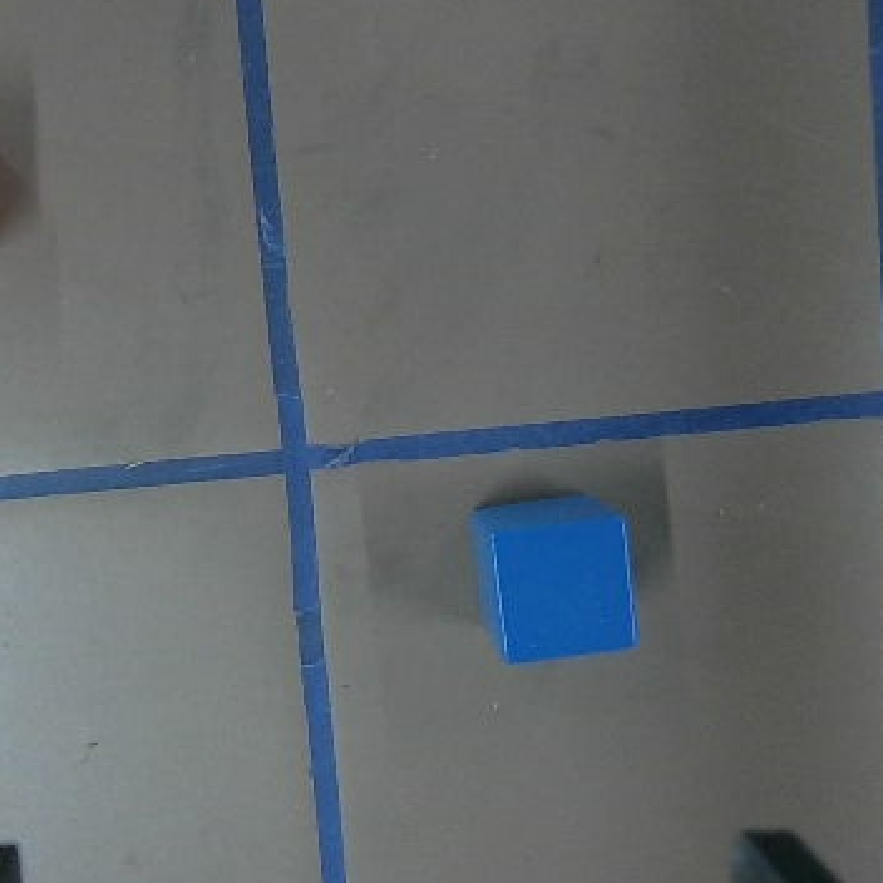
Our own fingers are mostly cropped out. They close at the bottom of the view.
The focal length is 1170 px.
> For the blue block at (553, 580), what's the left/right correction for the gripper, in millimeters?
83 right
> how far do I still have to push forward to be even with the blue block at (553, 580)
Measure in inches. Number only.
10.1
